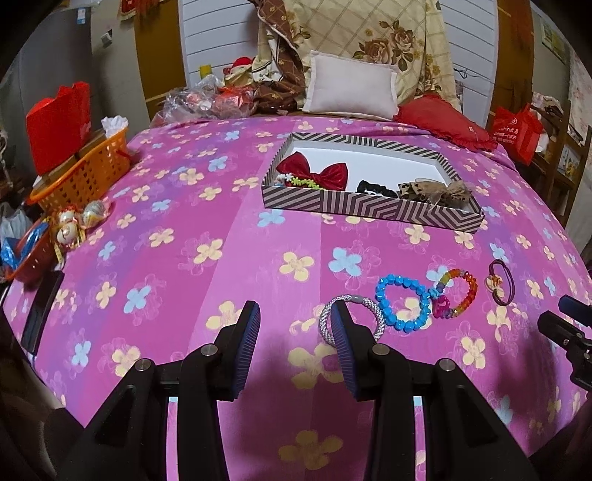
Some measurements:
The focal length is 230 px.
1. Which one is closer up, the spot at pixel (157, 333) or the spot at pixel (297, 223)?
The spot at pixel (157, 333)
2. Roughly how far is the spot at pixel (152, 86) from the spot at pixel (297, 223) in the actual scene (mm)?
1435 mm
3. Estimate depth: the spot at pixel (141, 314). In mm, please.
199 mm
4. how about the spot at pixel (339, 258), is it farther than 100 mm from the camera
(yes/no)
Yes
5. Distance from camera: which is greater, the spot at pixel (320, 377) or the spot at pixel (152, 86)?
The spot at pixel (152, 86)
